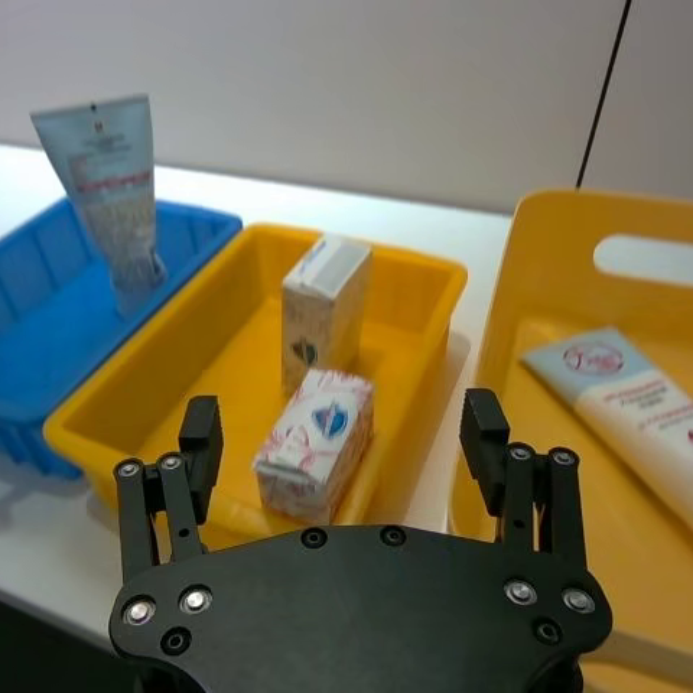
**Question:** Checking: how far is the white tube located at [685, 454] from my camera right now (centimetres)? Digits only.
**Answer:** 30.7

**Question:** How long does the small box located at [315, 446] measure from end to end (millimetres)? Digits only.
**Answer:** 69

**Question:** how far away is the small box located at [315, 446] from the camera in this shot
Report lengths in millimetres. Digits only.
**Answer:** 242

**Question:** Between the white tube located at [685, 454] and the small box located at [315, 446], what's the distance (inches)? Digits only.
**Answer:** 8.4

